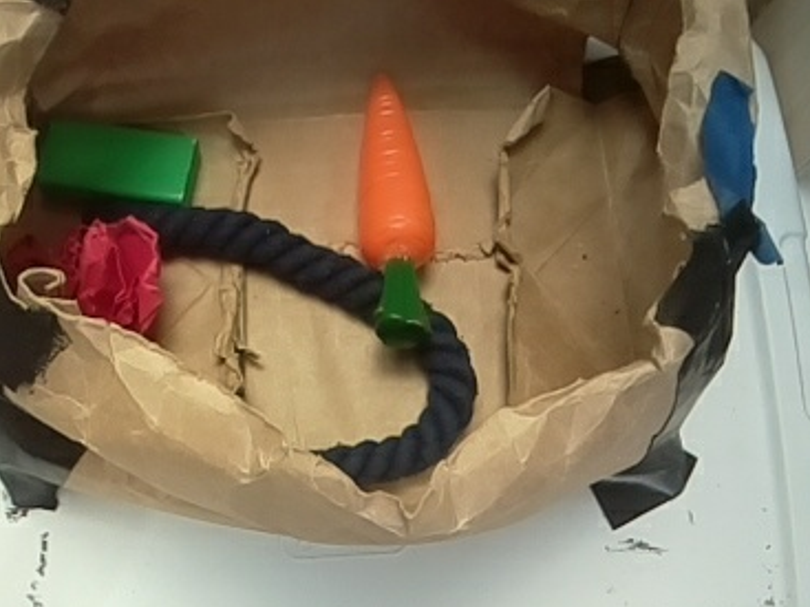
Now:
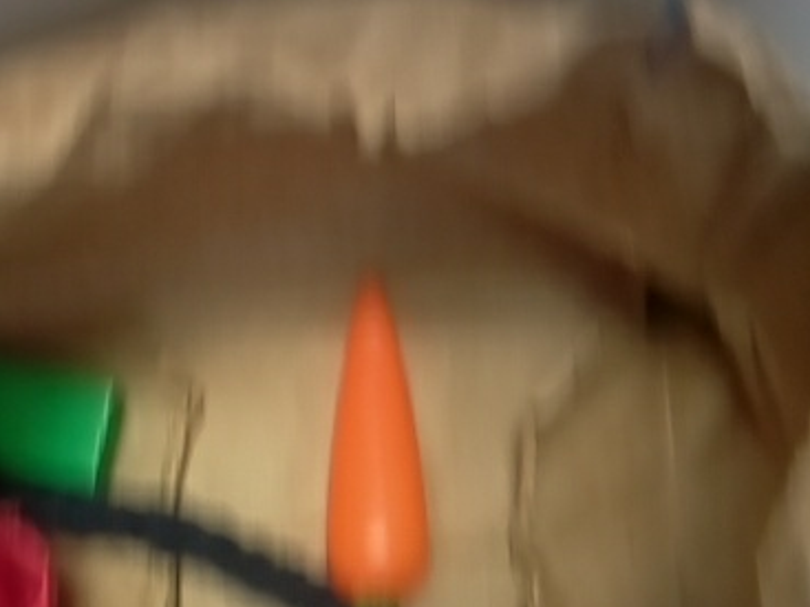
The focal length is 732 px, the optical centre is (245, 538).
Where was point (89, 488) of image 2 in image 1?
[178, 208]
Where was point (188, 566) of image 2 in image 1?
[252, 266]
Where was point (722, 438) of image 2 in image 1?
[645, 172]
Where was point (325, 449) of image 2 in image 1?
[352, 189]
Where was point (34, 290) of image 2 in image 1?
[132, 81]
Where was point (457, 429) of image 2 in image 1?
[450, 174]
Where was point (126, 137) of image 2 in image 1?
out of view
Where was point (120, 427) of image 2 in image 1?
[197, 176]
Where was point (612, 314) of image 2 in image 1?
[558, 96]
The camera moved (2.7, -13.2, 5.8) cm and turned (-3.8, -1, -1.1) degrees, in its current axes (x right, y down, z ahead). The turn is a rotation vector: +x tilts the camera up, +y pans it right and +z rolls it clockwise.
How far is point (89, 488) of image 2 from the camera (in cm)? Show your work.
In image 1: (178, 208)
Lens distortion: small
Corrected for the turn = (178, 208) rotated by (3.8, 1, 1.1) degrees = (196, 147)
Parallax in y = 147 - 488 = -341 px
Pixels from centre = 147 - 538 = -391 px
Depth = (focal length * move down - pixels from centre * move ahead) / parallax = (732 * (-13.2) - (-391) * 5.8) / (-341) = (-9662.4 - (-2267.8)) / (-341) = -7394.6 / (-341) = 21.7 cm
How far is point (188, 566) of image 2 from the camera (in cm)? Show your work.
In image 1: (252, 266)
Lens distortion: small
Corrected for the turn = (252, 266) rotated by (3.8, 1, 1.1) degrees = (271, 209)
Parallax in y = 209 - 566 = -357 px
Pixels from centre = 209 - 538 = -329 px
Depth = (focal length * move down - pixels from centre * move ahead) / parallax = (732 * (-13.2) - (-329) * 5.8) / (-357) = (-9662.4 - (-1908.2)) / (-357) = -7754.2 / (-357) = 21.7 cm
